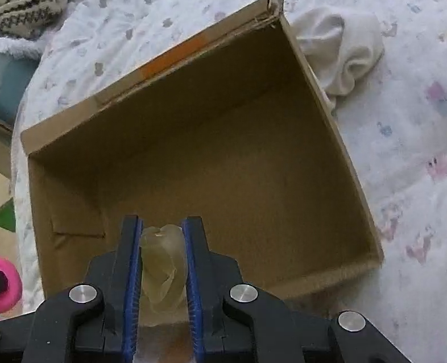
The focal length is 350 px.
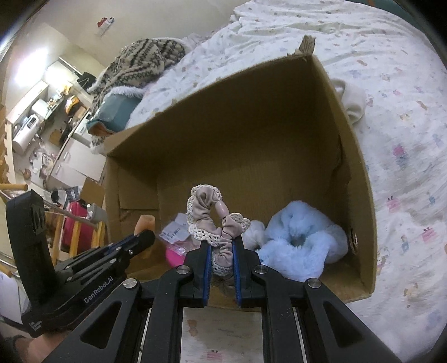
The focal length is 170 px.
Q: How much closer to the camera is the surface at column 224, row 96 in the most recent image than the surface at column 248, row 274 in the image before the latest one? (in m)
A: 0.171 m.
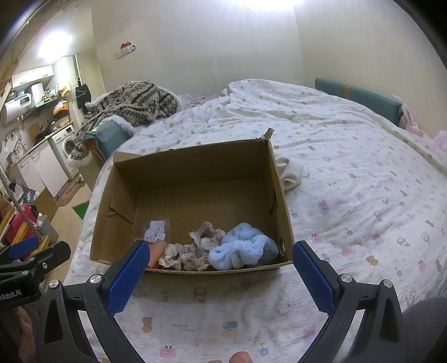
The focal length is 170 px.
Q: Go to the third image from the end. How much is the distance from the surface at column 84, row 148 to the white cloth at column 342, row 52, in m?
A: Approximately 0.271 m.
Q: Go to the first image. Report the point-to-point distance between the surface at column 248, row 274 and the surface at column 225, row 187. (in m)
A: Approximately 0.086 m.
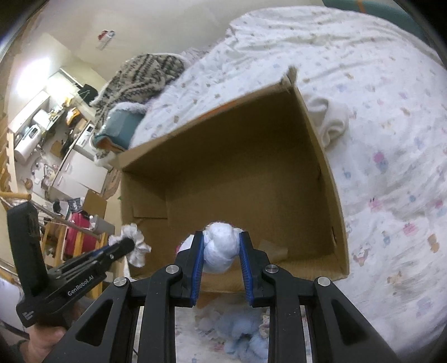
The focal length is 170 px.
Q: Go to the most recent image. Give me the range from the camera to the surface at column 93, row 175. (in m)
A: Approximately 2.100 m.
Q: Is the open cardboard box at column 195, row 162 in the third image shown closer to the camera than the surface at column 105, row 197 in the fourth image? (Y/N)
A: Y.
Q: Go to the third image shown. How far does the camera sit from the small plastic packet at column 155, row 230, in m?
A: Approximately 0.290 m.
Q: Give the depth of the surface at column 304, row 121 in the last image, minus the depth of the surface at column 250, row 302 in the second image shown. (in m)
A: 0.091 m.
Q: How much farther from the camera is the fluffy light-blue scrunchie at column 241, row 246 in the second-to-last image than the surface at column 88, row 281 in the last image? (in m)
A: 0.084 m.
